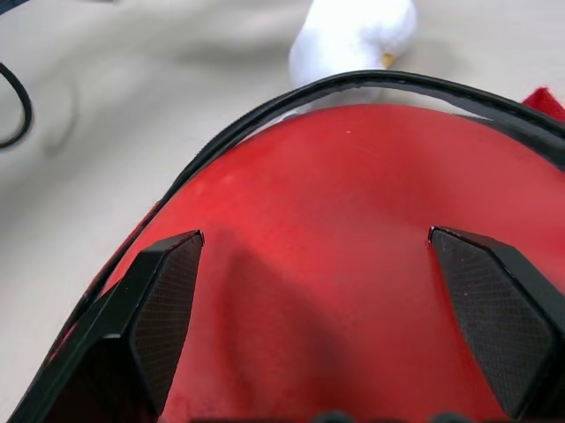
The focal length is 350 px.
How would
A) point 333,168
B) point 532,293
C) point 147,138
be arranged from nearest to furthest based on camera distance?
point 532,293
point 333,168
point 147,138

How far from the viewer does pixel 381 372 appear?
88 millimetres

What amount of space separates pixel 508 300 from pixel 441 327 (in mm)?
26

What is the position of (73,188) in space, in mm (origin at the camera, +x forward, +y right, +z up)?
(211, -125, 14)

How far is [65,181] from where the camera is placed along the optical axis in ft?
0.71

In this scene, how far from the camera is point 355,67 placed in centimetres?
18.9

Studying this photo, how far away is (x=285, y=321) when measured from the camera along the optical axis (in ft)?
0.33

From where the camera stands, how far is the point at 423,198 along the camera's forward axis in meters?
0.12

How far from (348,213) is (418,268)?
27 millimetres

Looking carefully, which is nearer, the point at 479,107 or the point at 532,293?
the point at 532,293

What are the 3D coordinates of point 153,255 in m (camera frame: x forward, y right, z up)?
(0.078, -0.028, -0.010)

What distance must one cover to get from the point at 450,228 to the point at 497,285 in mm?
28

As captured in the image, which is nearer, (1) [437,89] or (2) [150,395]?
(2) [150,395]

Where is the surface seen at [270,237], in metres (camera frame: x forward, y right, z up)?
(0.113, -0.002, -0.009)

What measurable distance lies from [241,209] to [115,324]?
0.212ft

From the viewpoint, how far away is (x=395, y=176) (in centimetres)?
11.9

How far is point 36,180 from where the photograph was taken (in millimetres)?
223

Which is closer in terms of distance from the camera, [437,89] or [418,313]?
[418,313]

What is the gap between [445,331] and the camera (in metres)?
0.09

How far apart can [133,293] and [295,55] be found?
7.39 inches

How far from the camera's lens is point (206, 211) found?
0.396 feet

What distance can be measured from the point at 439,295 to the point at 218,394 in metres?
0.07

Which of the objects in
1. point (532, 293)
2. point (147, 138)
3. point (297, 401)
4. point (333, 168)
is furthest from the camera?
point (147, 138)
